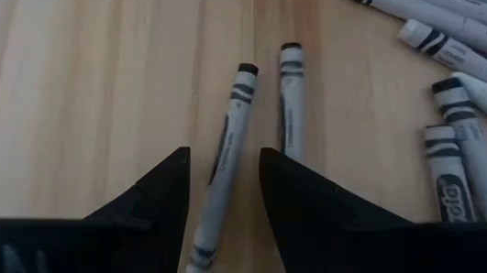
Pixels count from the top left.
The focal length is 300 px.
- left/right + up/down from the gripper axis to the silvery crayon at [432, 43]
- Move the gripper 76 mm right and 42 mm up.
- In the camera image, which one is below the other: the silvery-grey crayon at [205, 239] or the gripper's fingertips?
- In the camera image, the silvery-grey crayon at [205, 239] is below the gripper's fingertips.
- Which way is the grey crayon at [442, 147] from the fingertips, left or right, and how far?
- 72 mm right.
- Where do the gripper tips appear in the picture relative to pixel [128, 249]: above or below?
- The gripper tips appear above pixel [128, 249] in the picture.
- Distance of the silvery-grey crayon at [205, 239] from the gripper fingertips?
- Close to 28 mm.
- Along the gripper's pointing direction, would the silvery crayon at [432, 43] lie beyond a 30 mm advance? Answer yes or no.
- no
